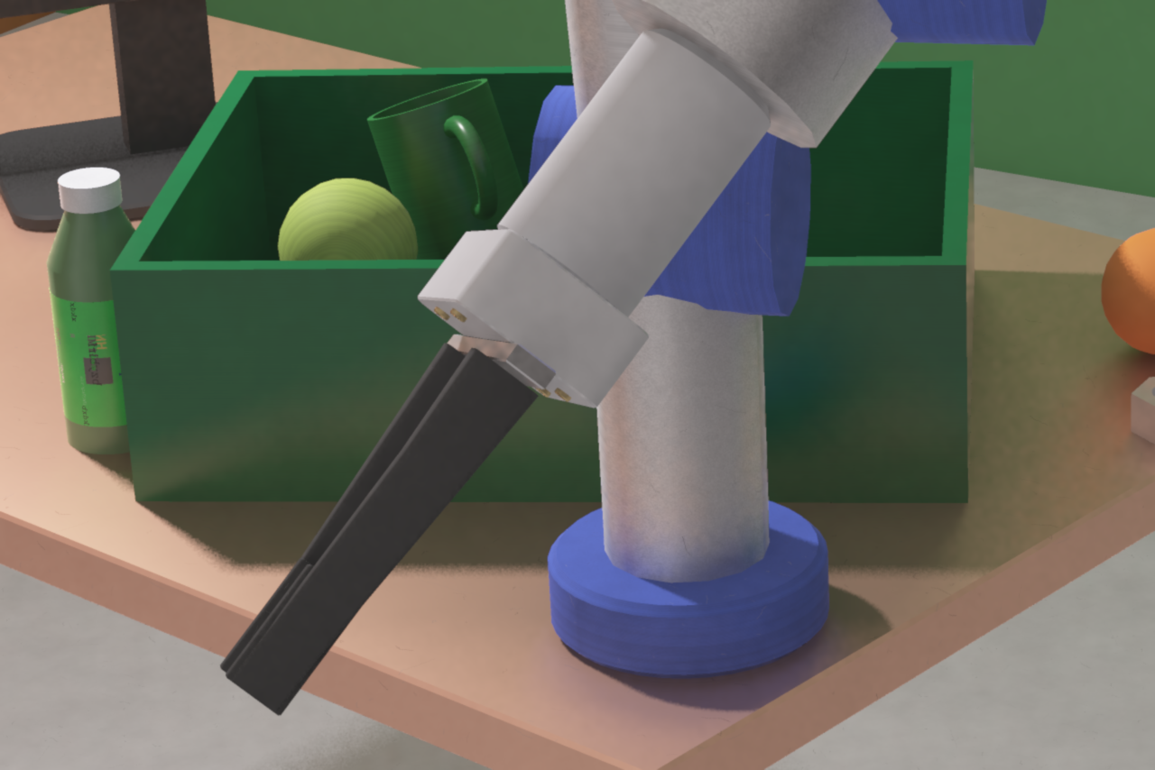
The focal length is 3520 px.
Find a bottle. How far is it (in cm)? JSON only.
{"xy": [89, 308], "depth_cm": 172.5}
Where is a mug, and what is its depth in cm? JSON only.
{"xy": [448, 163], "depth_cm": 179.9}
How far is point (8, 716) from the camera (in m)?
3.244
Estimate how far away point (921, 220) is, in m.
1.907
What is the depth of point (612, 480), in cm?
151.3
